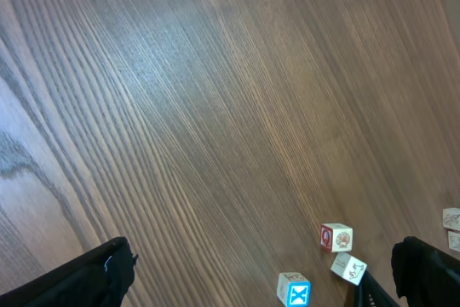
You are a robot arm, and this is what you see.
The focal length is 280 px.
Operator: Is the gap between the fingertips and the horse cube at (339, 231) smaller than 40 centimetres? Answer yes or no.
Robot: yes
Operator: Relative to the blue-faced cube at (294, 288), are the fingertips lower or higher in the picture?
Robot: higher
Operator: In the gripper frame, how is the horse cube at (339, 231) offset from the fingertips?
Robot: 9.3 centimetres right, 17.1 centimetres down, 20.2 centimetres forward
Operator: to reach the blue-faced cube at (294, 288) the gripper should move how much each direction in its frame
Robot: 3.3 centimetres right, 21.6 centimetres down, 15.4 centimetres forward
